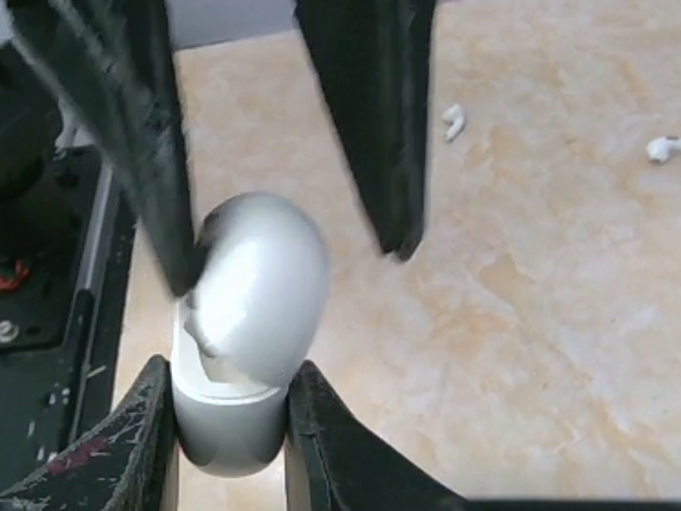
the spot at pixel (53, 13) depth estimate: 6 inches.
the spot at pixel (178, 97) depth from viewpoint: 5 inches.
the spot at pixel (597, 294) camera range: 17 inches.
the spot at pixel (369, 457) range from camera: 4 inches.
